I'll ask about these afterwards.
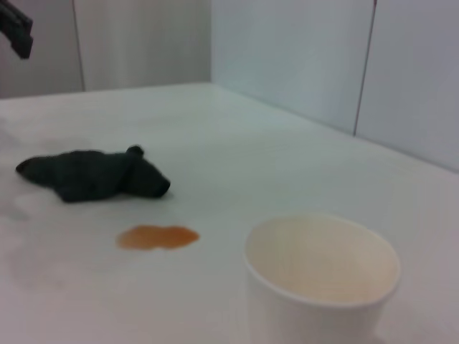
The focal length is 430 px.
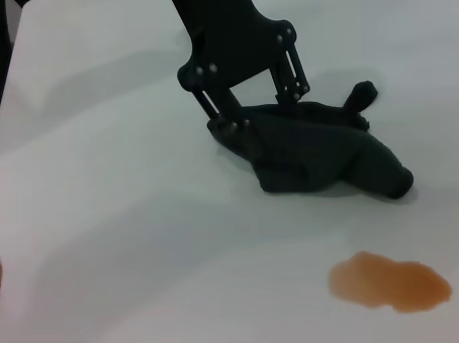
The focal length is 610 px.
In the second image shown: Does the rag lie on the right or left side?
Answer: Right
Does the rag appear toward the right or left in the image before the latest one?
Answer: Left
